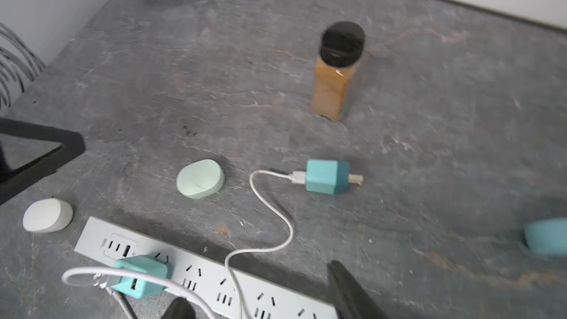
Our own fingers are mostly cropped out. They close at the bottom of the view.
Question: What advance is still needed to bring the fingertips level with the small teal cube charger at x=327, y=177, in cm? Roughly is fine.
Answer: 20 centimeters or so.

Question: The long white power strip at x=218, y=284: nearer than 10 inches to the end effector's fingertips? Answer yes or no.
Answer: yes

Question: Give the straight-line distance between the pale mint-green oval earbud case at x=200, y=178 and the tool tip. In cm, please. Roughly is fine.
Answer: It measures 25 centimeters.

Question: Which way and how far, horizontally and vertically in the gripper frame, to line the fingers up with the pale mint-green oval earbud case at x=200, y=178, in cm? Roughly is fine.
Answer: The gripper should go 9 centimeters to the left and 6 centimeters down.

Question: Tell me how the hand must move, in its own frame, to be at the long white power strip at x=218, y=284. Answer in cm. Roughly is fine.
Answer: In gripper coordinates, the offset from the fingertips to the long white power strip at x=218, y=284 is 5 centimeters to the left, 13 centimeters down and 13 centimeters forward.

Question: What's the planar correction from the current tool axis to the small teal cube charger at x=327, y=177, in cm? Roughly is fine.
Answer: The sideways and vertical offset from the gripper's axis to the small teal cube charger at x=327, y=177 is 7 centimeters to the right and 4 centimeters down.

